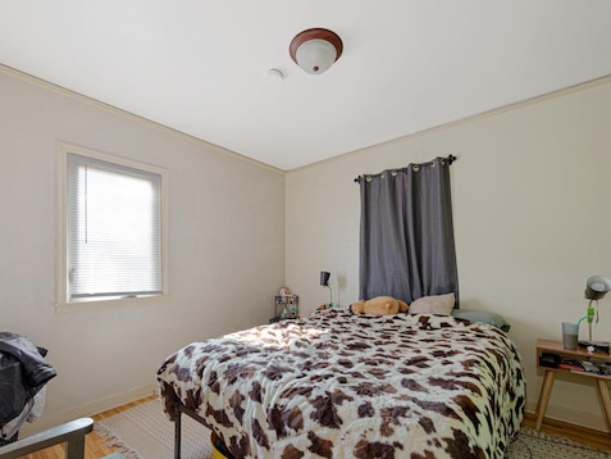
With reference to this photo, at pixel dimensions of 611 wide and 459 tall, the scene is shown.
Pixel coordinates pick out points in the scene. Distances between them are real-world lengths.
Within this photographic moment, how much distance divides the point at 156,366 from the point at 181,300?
0.64 m

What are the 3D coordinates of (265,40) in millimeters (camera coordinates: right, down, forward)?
(-246, -1145, 1943)

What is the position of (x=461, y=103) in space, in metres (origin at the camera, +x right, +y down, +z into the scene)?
(1.32, -1.06, 2.71)

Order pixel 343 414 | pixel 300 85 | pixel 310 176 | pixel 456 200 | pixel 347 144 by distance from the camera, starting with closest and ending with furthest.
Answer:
pixel 343 414, pixel 300 85, pixel 456 200, pixel 347 144, pixel 310 176

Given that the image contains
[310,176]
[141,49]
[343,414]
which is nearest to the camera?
[343,414]

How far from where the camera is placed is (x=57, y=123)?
93.7 inches

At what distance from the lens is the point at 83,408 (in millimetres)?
2337

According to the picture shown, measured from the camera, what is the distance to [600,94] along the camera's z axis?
95.9 inches

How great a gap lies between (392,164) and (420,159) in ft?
1.00

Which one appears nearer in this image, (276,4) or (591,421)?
(276,4)

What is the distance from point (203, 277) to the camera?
331 centimetres

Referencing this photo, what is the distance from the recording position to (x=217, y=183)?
3549 millimetres

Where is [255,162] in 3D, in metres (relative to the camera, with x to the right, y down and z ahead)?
(-0.66, -0.86, 4.04)

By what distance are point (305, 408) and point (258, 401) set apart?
0.87 feet

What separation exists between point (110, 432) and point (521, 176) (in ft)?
12.6

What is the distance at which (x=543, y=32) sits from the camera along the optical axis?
1918 millimetres

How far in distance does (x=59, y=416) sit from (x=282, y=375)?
201 centimetres

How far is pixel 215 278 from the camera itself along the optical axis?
11.3 ft

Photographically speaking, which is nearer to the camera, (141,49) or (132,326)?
(141,49)

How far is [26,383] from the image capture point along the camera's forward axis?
1.65 metres

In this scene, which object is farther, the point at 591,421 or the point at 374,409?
the point at 591,421

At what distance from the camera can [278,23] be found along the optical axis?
182cm

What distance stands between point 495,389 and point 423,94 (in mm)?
2150
